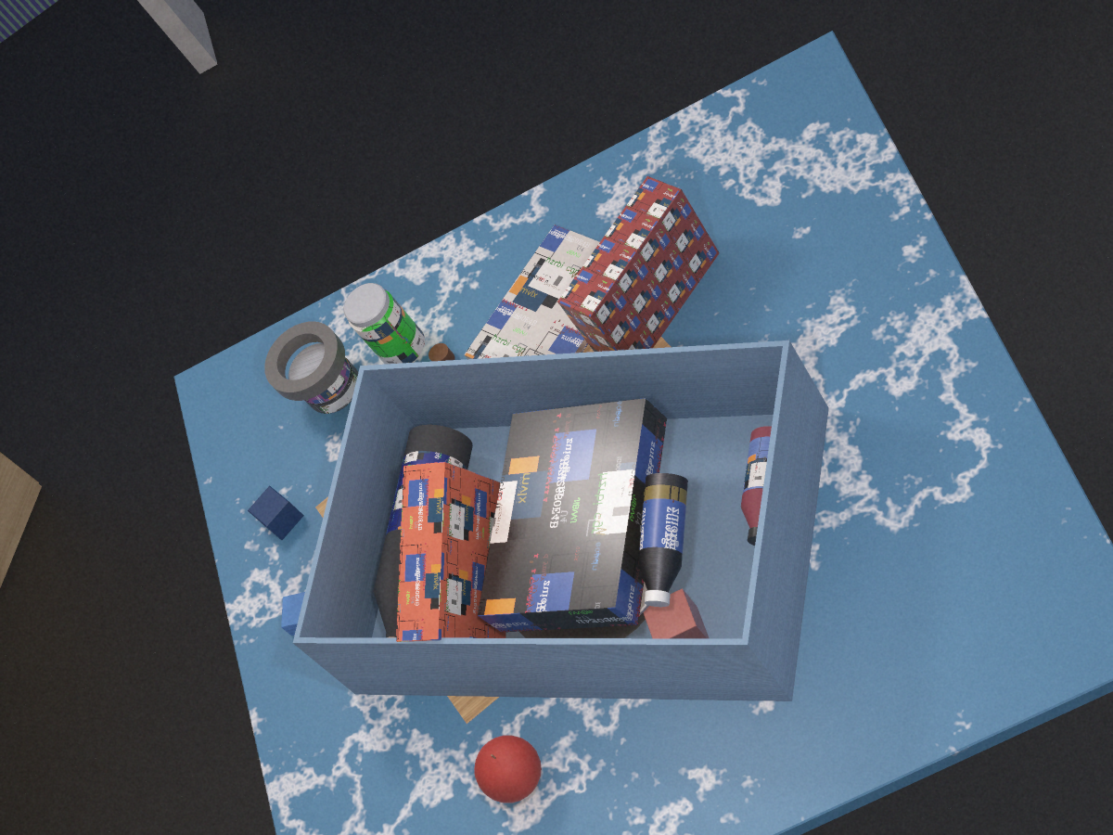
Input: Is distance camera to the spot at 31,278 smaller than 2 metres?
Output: No.
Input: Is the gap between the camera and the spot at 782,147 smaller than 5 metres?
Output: Yes.
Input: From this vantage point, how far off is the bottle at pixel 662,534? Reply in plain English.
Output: It's roughly 2.51 metres from the lens.
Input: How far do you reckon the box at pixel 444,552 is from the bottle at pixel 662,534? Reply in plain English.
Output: The distance is about 0.27 metres.
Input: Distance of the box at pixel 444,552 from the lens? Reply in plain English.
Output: Maybe 2.56 metres.
